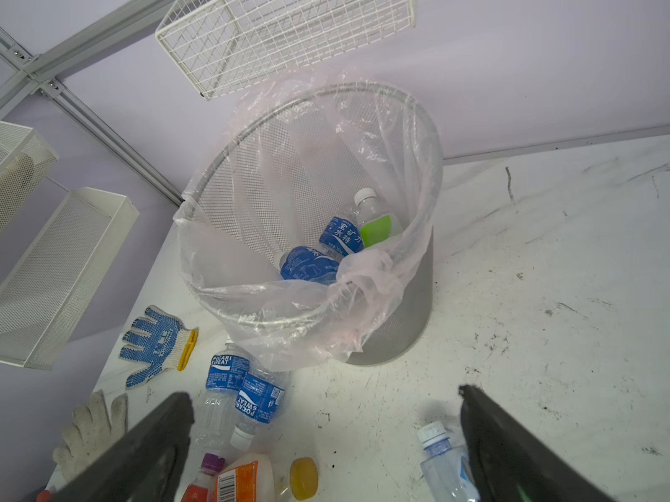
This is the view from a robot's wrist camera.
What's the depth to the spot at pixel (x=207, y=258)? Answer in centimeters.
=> approximately 26.4 cm
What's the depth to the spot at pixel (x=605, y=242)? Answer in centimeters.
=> approximately 40.9 cm
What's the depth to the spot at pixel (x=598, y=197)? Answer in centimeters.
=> approximately 44.0 cm
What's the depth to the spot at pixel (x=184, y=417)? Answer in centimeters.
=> approximately 9.1 cm
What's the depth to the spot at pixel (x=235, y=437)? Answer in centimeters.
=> approximately 41.2 cm
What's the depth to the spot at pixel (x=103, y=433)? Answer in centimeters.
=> approximately 53.7 cm
